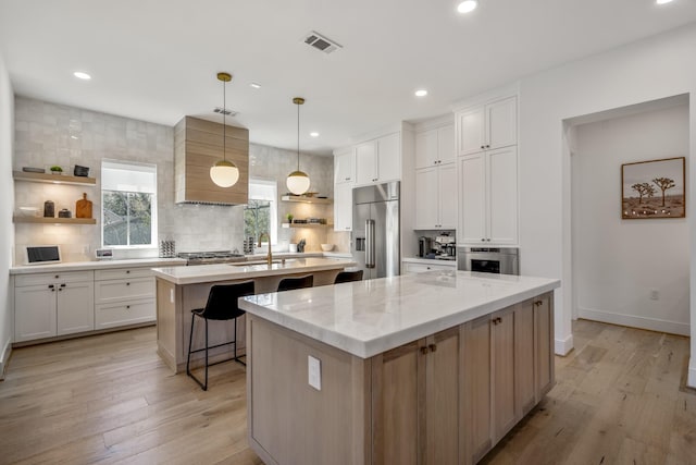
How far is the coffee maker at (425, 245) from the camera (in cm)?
528.1
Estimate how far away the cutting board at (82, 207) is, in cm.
444.5
